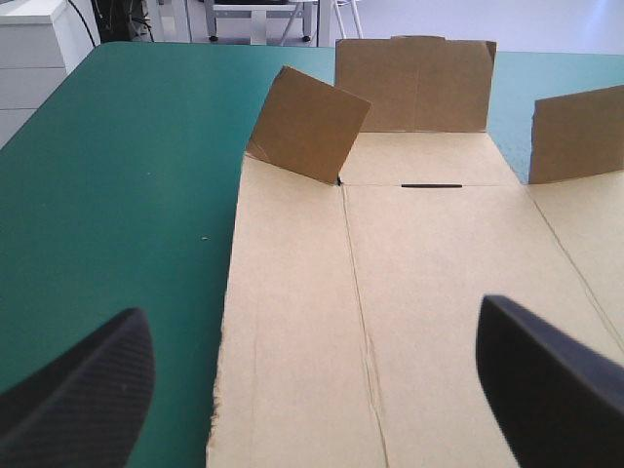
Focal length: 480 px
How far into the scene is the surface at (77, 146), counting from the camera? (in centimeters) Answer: 50.0 cm
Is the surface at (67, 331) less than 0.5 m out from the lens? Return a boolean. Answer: True
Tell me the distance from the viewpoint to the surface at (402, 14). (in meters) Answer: 2.406 m
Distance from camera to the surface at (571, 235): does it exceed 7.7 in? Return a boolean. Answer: True
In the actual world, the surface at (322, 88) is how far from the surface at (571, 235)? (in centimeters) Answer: 24.5 cm
